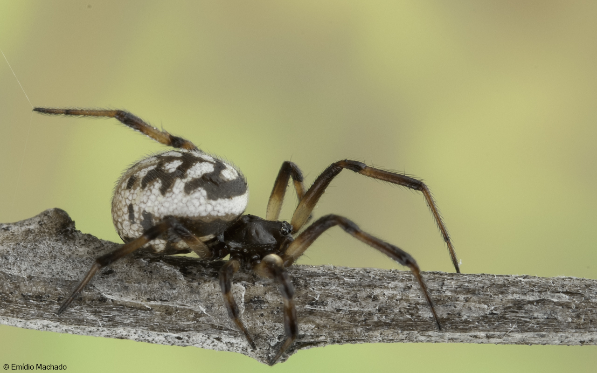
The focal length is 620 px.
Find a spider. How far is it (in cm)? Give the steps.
Position in the image: (218, 221)
Edges: (36, 110), (457, 265)
Size in pixels = sqrt((457 - 36)**2 + (265 - 110)**2) = 449 px
Actual size ~ 1.3 cm
Distance = focal length * actual size / size in pixels = 620 * 1.3 / 449 = 1.8 cm
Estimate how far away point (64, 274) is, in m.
0.017
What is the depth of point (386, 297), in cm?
1.7
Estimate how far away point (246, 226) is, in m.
0.021
